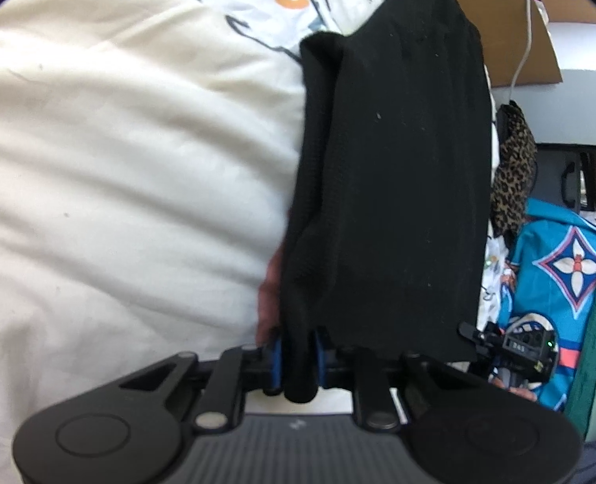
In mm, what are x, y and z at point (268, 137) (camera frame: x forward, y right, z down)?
(126, -13, -48)

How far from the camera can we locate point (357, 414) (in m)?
0.057

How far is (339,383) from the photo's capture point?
0.092 metres

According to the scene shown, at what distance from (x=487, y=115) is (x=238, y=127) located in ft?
1.265

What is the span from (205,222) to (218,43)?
82mm

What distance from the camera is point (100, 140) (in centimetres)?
7.8

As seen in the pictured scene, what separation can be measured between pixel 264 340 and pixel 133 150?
10.1cm

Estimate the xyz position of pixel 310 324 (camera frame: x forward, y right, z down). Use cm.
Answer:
(13.5, 0.6, 4.0)

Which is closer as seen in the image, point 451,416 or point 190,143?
point 451,416

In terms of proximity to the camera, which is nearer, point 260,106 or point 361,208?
point 260,106

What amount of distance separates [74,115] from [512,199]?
610 mm

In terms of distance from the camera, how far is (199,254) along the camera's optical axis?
108 millimetres

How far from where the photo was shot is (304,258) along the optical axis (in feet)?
0.436

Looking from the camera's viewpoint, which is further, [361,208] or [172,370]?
[361,208]

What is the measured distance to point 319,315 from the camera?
14.5cm

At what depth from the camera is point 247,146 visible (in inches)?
4.69

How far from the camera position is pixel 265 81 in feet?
0.399

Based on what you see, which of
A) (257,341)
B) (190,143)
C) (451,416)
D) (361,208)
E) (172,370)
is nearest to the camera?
(451,416)

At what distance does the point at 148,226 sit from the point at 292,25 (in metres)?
0.134

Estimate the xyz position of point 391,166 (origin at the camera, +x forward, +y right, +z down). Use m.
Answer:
(0.177, 0.060, -0.050)

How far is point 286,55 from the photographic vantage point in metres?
0.129

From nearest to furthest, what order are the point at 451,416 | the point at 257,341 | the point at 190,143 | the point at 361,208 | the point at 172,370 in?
the point at 451,416
the point at 172,370
the point at 190,143
the point at 257,341
the point at 361,208

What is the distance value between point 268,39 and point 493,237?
48.0 centimetres
